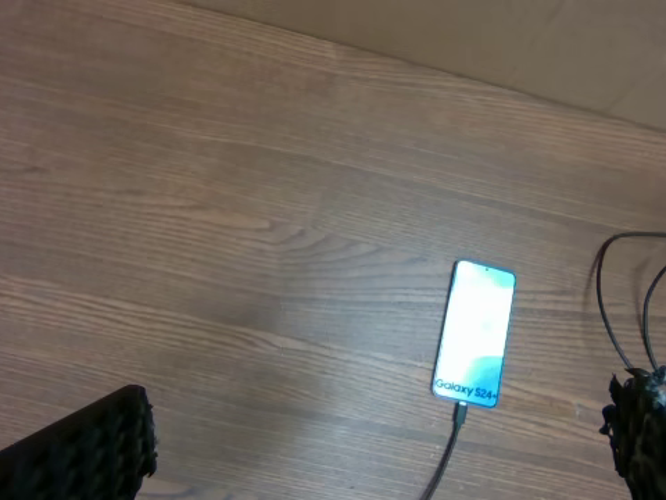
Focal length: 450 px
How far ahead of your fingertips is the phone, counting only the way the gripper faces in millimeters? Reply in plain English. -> The along-axis distance from the fingertips to the phone works out to 325 millimetres.
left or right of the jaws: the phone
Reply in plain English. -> Relative to my fingers, the phone is on my right.
